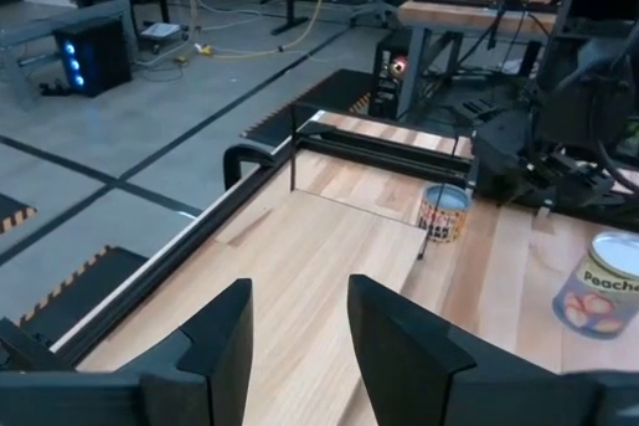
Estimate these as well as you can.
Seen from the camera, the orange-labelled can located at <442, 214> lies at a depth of 54.6 cm.
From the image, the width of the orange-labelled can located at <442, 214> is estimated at 6.2 cm.
